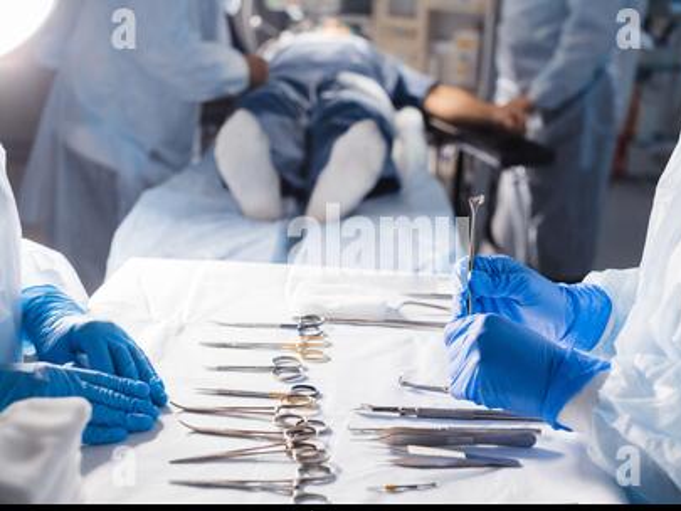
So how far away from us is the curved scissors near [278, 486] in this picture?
Depth: 136.6 centimeters.
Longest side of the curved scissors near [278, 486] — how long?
I make the curved scissors near [278, 486] about 17.5 centimeters.
